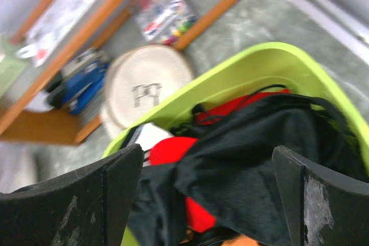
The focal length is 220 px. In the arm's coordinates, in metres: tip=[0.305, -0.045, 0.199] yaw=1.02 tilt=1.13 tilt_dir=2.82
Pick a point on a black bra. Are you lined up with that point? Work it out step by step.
Black bra: pixel (262, 149)
Where the gripper would land if it went straight down: (249, 156)
Gap right in the picture: about 0.013 m
Gap up in the picture: about 0.008 m
Picture right, in the arm's axes = (cos(yaw), sin(yaw)) = (cos(1.02), sin(1.02)) = (0.523, 0.852)
Picture up, in the arm's axes = (-sin(yaw), cos(yaw)) = (-0.852, 0.523)
Move = gap right * picture right + gap up * picture up = 0.013 * (0.523, 0.852) + 0.008 * (-0.852, 0.523) = (0.000, 0.015) m
Goal = tip + move = (0.305, -0.045) + (0.000, 0.015) = (0.305, -0.030) m
Length of the move = sqrt(0.000^2 + 0.015^2) = 0.015 m
Lined up (within 0.02 m)? 0.015 < 0.02, so yes
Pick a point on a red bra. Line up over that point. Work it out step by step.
Red bra: pixel (171, 150)
Where the gripper would land if it went straight down: (249, 156)
Gap right in the picture: about -0.096 m
Gap up in the picture: about 0.010 m
Picture right, in the arm's axes = (cos(yaw), sin(yaw)) = (cos(1.02), sin(1.02)) = (0.523, 0.852)
Picture up, in the arm's axes = (-sin(yaw), cos(yaw)) = (-0.852, 0.523)
Move = gap right * picture right + gap up * picture up = -0.096 * (0.523, 0.852) + 0.010 * (-0.852, 0.523) = (-0.059, -0.077) m
Goal = tip + move = (0.305, -0.045) + (-0.059, -0.077) = (0.246, -0.122) m
Length of the move = sqrt((-0.059)^2 + (-0.077)^2) = 0.097 m
Lined up already (within 0.02 m)? 0.097 >= 0.02, so no
